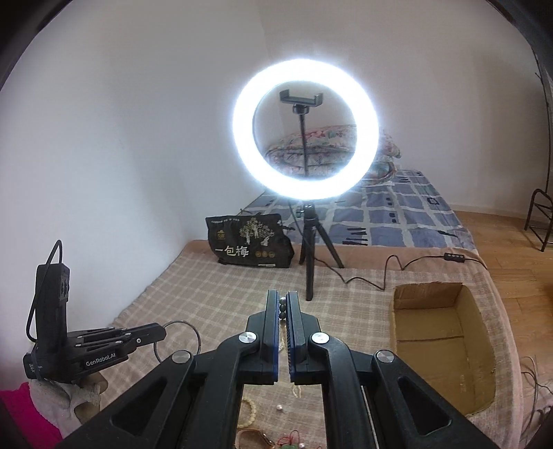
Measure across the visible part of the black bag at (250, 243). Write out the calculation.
Actual size: about 14.1 cm
Edge pixels: (249, 215), (251, 266)
Apparent size = sqrt((251 - 249)^2 + (266 - 215)^2) = 51 px
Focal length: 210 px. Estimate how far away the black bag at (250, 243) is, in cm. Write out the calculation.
Distance from the camera = focal length * actual size / apparent size = 210 * 14.1 / 51 = 58.1 cm
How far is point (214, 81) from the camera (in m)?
0.75
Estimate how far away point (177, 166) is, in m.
0.67
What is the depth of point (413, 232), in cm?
60.8
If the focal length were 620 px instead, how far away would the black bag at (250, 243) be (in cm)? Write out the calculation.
Distance from the camera = focal length * actual size / apparent size = 620 * 14.1 / 51 = 171.4 cm
